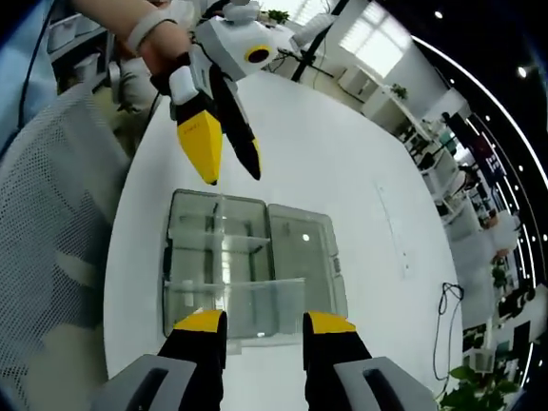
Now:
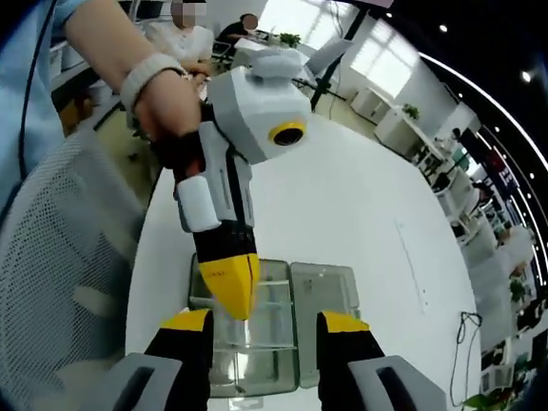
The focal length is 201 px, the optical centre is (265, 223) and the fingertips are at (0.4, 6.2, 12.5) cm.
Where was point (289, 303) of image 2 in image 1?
[266, 241]
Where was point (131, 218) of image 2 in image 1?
[116, 171]
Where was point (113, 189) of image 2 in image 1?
[101, 142]
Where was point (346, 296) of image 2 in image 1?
[325, 244]
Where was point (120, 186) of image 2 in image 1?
[108, 139]
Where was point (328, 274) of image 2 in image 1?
[307, 220]
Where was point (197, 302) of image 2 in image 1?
[175, 235]
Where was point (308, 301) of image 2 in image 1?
[286, 244]
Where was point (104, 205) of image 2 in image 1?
[91, 159]
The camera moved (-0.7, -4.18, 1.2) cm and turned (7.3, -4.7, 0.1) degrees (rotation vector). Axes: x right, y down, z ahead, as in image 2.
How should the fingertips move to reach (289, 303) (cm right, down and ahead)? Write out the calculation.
Match in image 1: (266, 241)
Lens distortion: too large to triangulate
Depth by eye ≈ 22.4 cm
Right of the camera ≈ 2.9 cm
Down from the camera ≈ 9.5 cm
Offset = (right, down, depth) - fingertips = (2.9, 9.5, 22.4) - (0.4, 6.2, 12.5) = (2.5, 3.3, 9.9) cm
Would closing now pinch that exact spot? no
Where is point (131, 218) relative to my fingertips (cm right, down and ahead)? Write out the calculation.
Match in image 1: (116, 171)
Lens distortion: too large to triangulate
Depth by eye ≈ 23.8 cm
Right of the camera ≈ -18.7 cm
Down from the camera ≈ -0.7 cm
Offset = (right, down, depth) - fingertips = (-18.7, -0.7, 23.8) - (0.4, 6.2, 12.5) = (-19.1, -6.9, 11.3) cm
Would closing now pinch that exact spot? no
